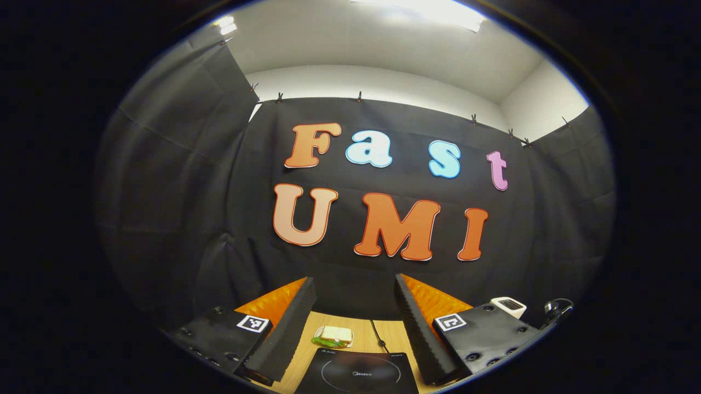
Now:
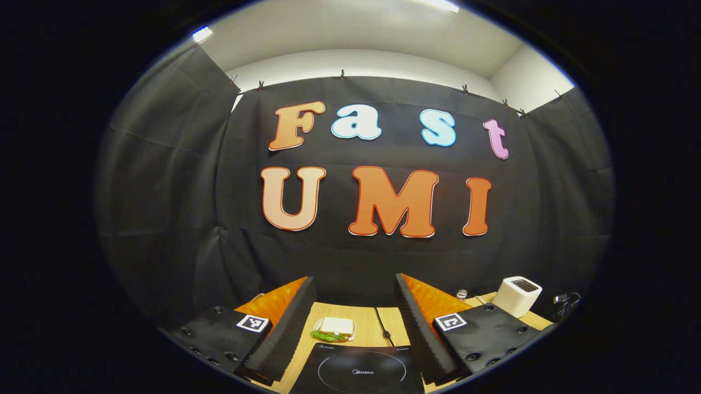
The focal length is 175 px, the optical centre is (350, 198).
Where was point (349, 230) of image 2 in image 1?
[354, 250]
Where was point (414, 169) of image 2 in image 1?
[419, 198]
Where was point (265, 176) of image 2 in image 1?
[279, 191]
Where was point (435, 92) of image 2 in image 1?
[445, 122]
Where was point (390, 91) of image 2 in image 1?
[403, 119]
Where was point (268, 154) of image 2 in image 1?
[282, 170]
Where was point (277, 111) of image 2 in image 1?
[294, 128]
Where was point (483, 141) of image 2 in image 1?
[485, 173]
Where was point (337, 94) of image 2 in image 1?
[353, 117]
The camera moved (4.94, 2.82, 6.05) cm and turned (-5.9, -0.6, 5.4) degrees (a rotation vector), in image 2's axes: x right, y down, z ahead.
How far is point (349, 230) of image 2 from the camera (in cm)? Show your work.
Same point in image 1: (354, 250)
Lens distortion: too large to triangulate
Estimated depth ≈ 69.1 cm
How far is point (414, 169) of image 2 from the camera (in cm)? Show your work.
Same point in image 1: (419, 198)
Lens distortion: small
With the camera's turn undone = (419, 198) rotated by (5.9, 0.6, -5.4) degrees = (420, 173)
Parallax in x = 420 - 414 = 6 px, too small to triangulate
Estimated depth ≈ 68.1 cm
